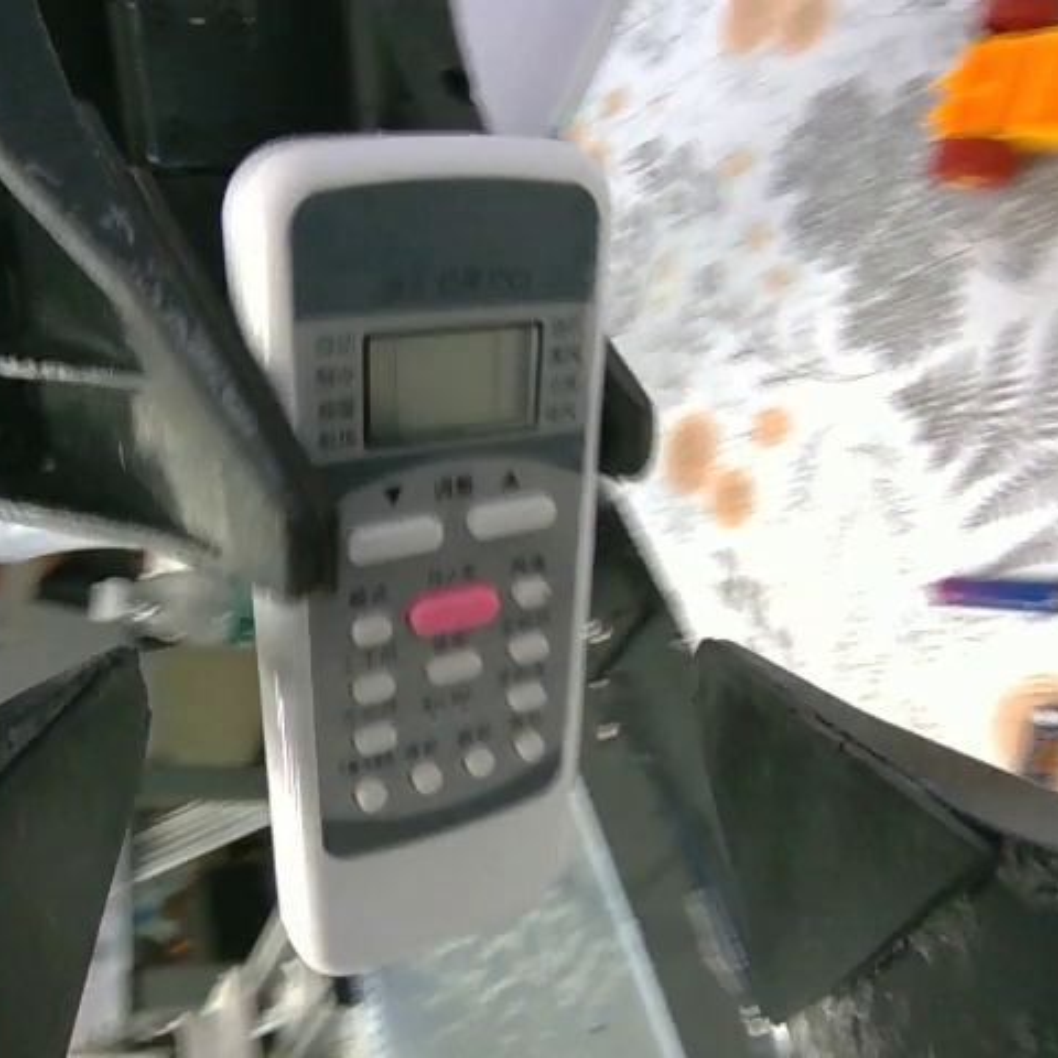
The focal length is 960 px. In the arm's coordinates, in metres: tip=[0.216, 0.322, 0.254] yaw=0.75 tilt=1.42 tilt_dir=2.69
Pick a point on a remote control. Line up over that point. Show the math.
Remote control: at (428, 552)
Spot straight below the gripper: (437, 658)
Offset right in the picture ≈ 0.015 m
Offset up in the picture ≈ 0.012 m
Picture right, in the arm's axes = (cos(yaw), sin(yaw)) = (cos(0.75), sin(0.75)) = (0.732, 0.682)
Picture up, in the arm's axes = (-sin(yaw), cos(yaw)) = (-0.682, 0.732)
Move = offset right * picture right + offset up * picture up = 0.015 * (0.732, 0.682) + 0.012 * (-0.682, 0.732) = (0.003, 0.019) m
Target = tip + move = (0.216, 0.322) + (0.003, 0.019) = (0.219, 0.341) m
Distance to move = sqrt(0.003^2 + 0.019^2) = 0.019 m
Lined up before moving (within 0.02 m)? 0.019 < 0.02, so yes
